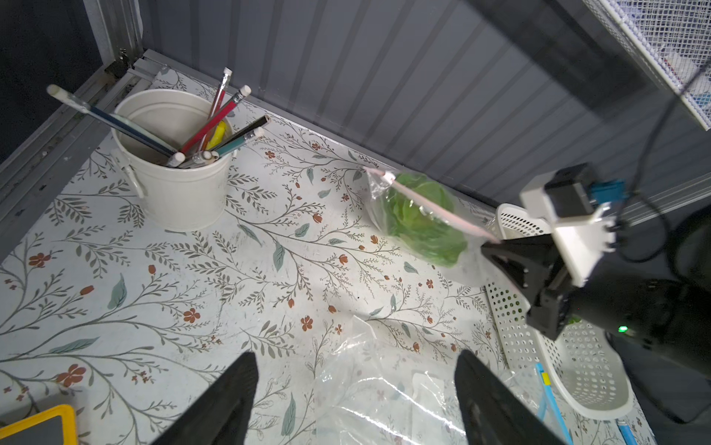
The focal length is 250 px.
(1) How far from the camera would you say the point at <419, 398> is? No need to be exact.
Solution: 34 cm or so.
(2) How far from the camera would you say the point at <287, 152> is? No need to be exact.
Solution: 43 cm or so.
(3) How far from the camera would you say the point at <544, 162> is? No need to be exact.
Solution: 58 cm or so.
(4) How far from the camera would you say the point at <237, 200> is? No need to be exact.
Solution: 35 cm or so.
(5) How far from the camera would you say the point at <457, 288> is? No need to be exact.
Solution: 47 cm or so.
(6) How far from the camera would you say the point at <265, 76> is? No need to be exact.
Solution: 45 cm or so.
